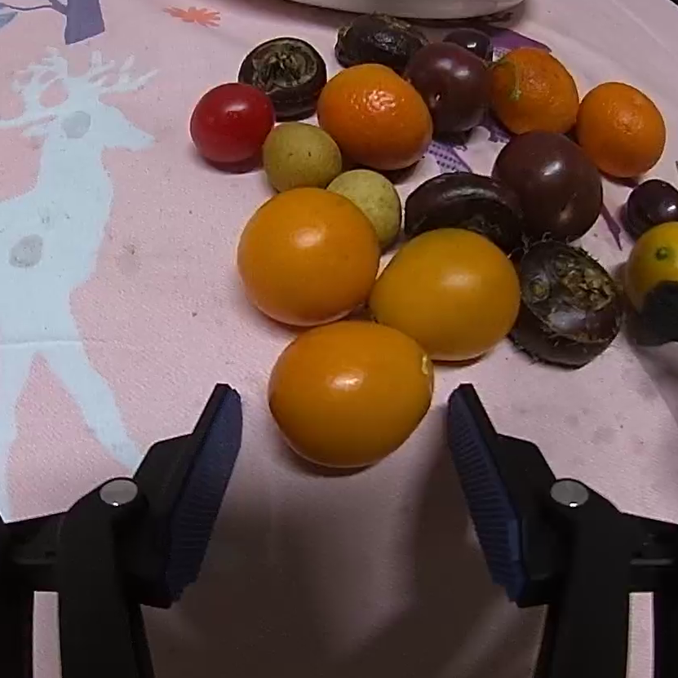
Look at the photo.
Suppose a person claims the red tomato near (233, 117) is farther from the lens than the orange fruit near (347, 386). Is that person right or wrong?

Right.

Dragging the mouse pointer from the orange fruit near (347, 386) to the red tomato near (233, 117) in this image, which way would it move, right or left?

Left.

Which word wrongly describes where the orange fruit near (347, 386) is relative to the red tomato near (233, 117), right or left?

Left.

Suppose you skip the red tomato near (233, 117) except when it is farther from the camera than the orange fruit near (347, 386). Do you skip the red tomato near (233, 117)?

No.

